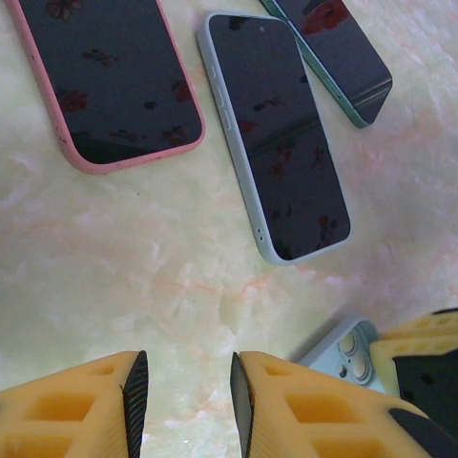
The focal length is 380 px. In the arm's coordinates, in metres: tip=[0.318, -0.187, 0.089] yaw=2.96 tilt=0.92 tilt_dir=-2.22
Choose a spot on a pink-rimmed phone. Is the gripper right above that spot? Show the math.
Pink-rimmed phone: at (105, 76)
Where the gripper would land: (101, 340)
Offset right in the image: about -0.011 m
Offset up in the image: about 0.117 m
Image right, in the arm's axes = (cos(yaw), sin(yaw)) = (cos(2.96), sin(2.96)) = (-0.984, 0.181)
Image up, in the arm's axes = (-sin(yaw), cos(yaw)) = (-0.181, -0.984)
Move = offset right * image right + offset up * image up = -0.011 * (-0.984, 0.181) + 0.117 * (-0.181, -0.984) = (-0.010, -0.117) m
Goal = tip + move = (0.318, -0.187) + (-0.010, -0.117) = (0.308, -0.304) m
Distance to move = sqrt((-0.010)^2 + (-0.117)^2) = 0.117 m
Lined up (within 0.02 m)? 0.117 >= 0.02, so no
